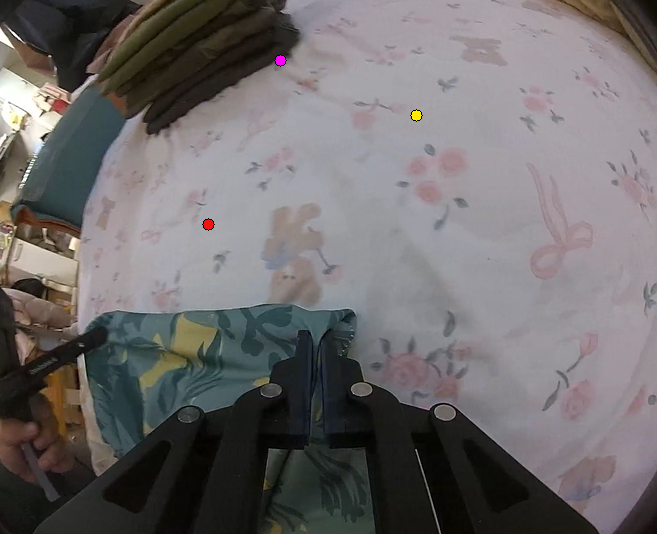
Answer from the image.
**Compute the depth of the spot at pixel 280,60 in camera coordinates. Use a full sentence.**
The camera is separated from the spot at pixel 280,60 by 262 millimeters.

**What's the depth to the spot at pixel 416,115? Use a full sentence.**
Measured from the camera, the spot at pixel 416,115 is 160 millimeters away.

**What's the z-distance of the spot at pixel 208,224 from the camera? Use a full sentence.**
From where the picture was taken, the spot at pixel 208,224 is about 220 millimeters away.

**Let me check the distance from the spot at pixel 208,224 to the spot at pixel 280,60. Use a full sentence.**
Measured point to point, the spot at pixel 208,224 and the spot at pixel 280,60 are 233 millimeters apart.

